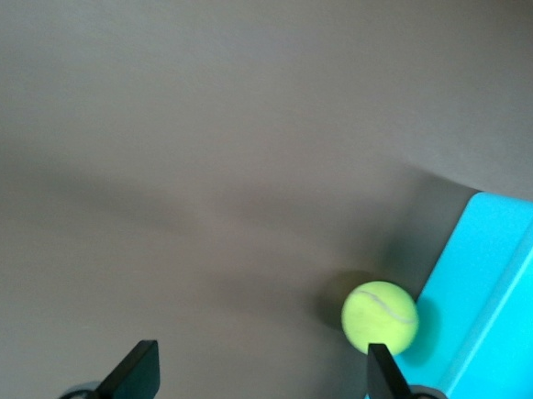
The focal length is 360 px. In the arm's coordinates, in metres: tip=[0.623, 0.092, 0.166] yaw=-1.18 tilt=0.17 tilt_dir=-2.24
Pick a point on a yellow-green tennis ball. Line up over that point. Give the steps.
Yellow-green tennis ball: at (380, 314)
Where the gripper would land: (260, 237)
Gap right in the picture ≈ 0.101 m
Gap up in the picture ≈ -0.059 m
Picture right, in the arm's axes = (cos(yaw), sin(yaw)) = (cos(-1.18), sin(-1.18)) = (0.381, -0.925)
Picture up, in the arm's axes = (-sin(yaw), cos(yaw)) = (0.925, 0.381)
Move = gap right × picture right + gap up × picture up = 0.101 × (0.381, -0.925) + (-0.059) × (0.925, 0.381) = (-0.016, -0.116) m
New position = tip + move = (0.623, 0.092) + (-0.016, -0.116) = (0.607, -0.024) m
Length of the move = √((-0.016)² + (-0.116)²) = 0.117 m
Lined up already (within 0.02 m)? 0.117 ≥ 0.02, so no
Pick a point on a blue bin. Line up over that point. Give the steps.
Blue bin: at (498, 341)
Where the gripper would land: (260, 237)
Gap right in the picture ≈ 0.257 m
Gap up in the picture ≈ -0.130 m
Picture right, in the arm's axes = (cos(yaw), sin(yaw)) = (cos(-1.18), sin(-1.18)) = (0.381, -0.925)
Picture up, in the arm's axes = (-sin(yaw), cos(yaw)) = (0.925, 0.381)
Move = gap right × picture right + gap up × picture up = 0.257 × (0.381, -0.925) + (-0.130) × (0.925, 0.381) = (-0.022, -0.287) m
New position = tip + move = (0.623, 0.092) + (-0.022, -0.287) = (0.601, -0.195) m
Length of the move = √((-0.022)² + (-0.287)²) = 0.288 m
Lined up already (within 0.02 m)? 0.288 ≥ 0.02, so no
